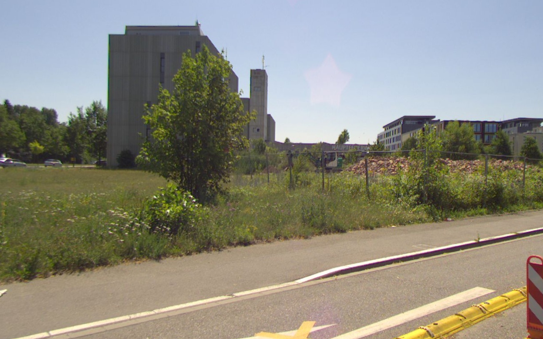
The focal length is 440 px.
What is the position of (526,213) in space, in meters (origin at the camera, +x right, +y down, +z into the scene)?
(8.54, 1.42, 14.46)

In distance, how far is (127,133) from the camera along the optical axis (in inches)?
3197

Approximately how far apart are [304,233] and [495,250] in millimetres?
3696

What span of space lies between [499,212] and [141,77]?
75289mm

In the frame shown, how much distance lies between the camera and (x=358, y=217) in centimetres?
1058

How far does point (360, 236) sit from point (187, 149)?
325 inches

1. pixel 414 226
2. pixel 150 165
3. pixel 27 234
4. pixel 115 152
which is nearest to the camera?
pixel 27 234

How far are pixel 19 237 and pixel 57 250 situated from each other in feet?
4.68

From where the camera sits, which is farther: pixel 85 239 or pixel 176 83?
pixel 176 83

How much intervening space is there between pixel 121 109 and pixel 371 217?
77.3m

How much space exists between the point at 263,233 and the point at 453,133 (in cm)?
6559

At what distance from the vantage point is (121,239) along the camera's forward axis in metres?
7.20

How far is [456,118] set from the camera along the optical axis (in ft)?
227

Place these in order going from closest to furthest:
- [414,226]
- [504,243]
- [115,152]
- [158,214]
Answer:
[158,214], [504,243], [414,226], [115,152]

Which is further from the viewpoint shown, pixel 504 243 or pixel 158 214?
pixel 504 243

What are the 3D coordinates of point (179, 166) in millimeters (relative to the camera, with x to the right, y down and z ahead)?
(-3135, -114, 15321)

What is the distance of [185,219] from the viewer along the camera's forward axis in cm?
811

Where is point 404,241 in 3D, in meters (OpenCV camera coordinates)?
(2.64, 1.37, 8.68)

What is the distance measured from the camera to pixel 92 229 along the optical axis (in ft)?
24.5

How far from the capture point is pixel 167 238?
7598 mm

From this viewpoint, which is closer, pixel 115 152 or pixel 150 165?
pixel 150 165

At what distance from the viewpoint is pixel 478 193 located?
1505cm

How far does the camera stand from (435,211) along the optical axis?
12.4 m
